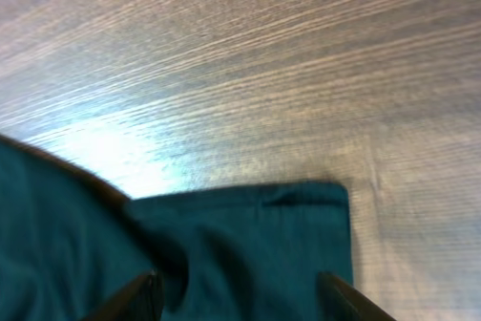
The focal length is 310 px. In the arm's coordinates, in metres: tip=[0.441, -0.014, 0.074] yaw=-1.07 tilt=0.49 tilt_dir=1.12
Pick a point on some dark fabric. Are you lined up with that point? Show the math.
Dark fabric: pixel (41, 251)
Going straight down, the gripper lands at: (283, 228)
Error right in the image ≈ -0.186 m
Error up in the image ≈ -0.032 m
Image right, in the arm's axes = (cos(yaw), sin(yaw)) = (cos(-1.07), sin(-1.07)) = (0.480, -0.877)
Image up, in the arm's axes = (-sin(yaw), cos(yaw)) = (0.877, 0.480)
Move = error right × image right + error up × image up = -0.186 × (0.480, -0.877) + (-0.032) × (0.877, 0.480) = (-0.117, 0.148) m
Goal = tip + move = (0.441, -0.014) + (-0.117, 0.148) = (0.324, 0.134) m
Distance to move = √((-0.117)² + 0.148²) = 0.189 m
Lined up (within 0.02 m)? 0.189 ≥ 0.02, so no
